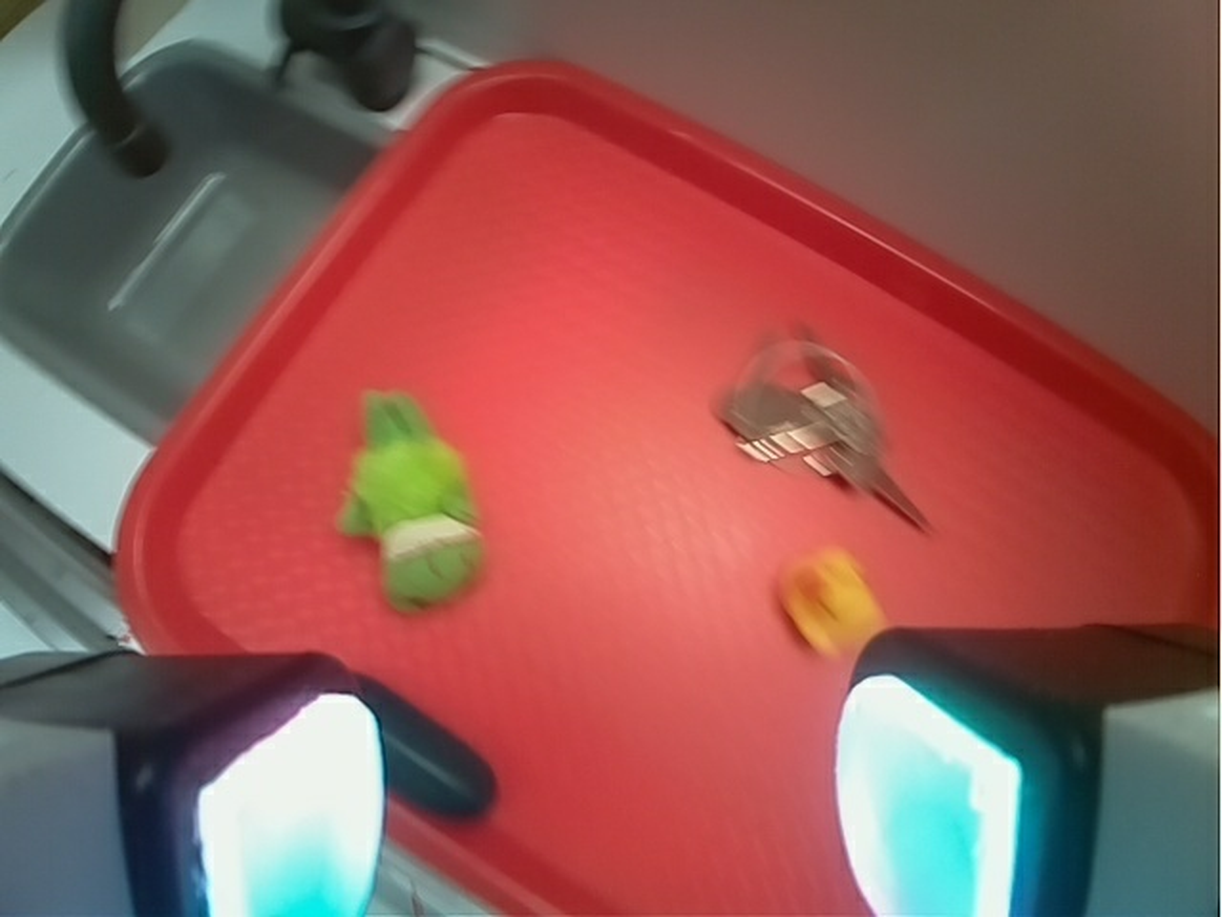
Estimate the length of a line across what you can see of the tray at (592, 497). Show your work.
Physical size ≈ 30.5 cm
Opposite edges: (435, 862), (908, 242)
Apparent size = sqrt((908 - 435)^2 + (862 - 242)^2) = 780 px
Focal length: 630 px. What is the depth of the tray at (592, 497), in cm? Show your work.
Distance = focal length * physical size / apparent size = 630 * 30.5 / 780 = 24.6 cm
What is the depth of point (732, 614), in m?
0.241
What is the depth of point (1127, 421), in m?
0.257
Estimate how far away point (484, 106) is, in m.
0.281
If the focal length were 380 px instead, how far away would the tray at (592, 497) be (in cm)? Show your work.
Distance = focal length * physical size / apparent size = 380 * 30.5 / 780 = 14.9 cm
